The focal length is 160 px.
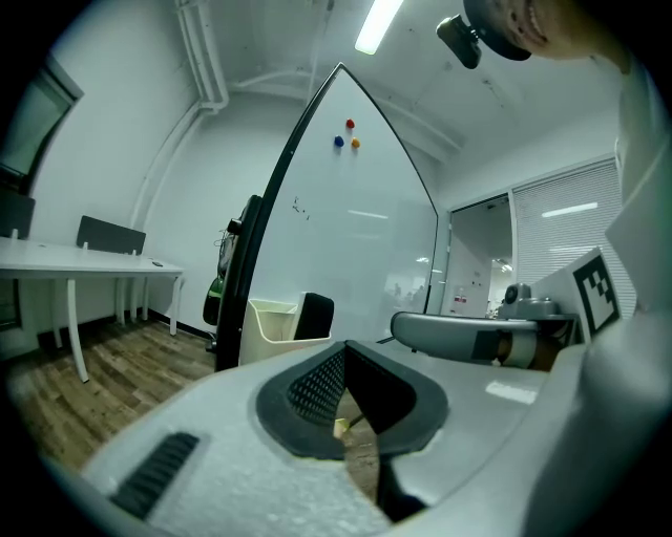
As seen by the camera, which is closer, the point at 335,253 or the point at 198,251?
the point at 335,253

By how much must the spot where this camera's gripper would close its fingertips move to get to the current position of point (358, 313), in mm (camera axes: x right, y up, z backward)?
(49, -91, -357)

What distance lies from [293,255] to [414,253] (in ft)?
2.187

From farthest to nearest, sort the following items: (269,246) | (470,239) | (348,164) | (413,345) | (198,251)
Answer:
(470,239) > (198,251) > (348,164) > (269,246) > (413,345)

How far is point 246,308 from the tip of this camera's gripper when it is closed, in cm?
20.9

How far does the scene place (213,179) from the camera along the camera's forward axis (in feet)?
4.611

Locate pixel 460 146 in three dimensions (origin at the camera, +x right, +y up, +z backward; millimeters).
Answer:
(1940, 1928, -1814)

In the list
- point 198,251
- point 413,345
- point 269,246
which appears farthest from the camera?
point 198,251

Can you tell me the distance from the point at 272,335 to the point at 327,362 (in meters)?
0.184

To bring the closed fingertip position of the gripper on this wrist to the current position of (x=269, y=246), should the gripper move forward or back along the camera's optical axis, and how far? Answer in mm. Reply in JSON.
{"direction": "forward", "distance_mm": 154}

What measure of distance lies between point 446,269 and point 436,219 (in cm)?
123.6

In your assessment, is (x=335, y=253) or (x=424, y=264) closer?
(x=335, y=253)

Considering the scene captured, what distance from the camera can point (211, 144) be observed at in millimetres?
1337

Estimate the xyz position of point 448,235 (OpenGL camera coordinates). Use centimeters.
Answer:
(158.7, 44.1, -202.7)

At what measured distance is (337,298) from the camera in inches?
15.54

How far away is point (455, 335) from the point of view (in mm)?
78

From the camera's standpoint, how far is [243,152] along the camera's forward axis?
149.2 centimetres

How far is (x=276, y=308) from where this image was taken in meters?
0.280

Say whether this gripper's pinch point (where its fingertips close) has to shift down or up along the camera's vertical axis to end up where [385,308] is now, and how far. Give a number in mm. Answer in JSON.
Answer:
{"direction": "down", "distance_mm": 117}

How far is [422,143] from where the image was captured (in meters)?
2.002

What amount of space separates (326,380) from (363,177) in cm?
47.7

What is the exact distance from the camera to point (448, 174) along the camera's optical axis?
2.034 metres

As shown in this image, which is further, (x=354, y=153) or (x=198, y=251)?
(x=198, y=251)

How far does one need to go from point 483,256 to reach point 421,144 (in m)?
1.960

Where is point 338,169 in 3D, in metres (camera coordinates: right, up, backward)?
(-0.003, 0.237, -0.354)

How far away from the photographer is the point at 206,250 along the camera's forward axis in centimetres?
144.3

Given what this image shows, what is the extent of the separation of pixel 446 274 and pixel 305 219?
2327 millimetres
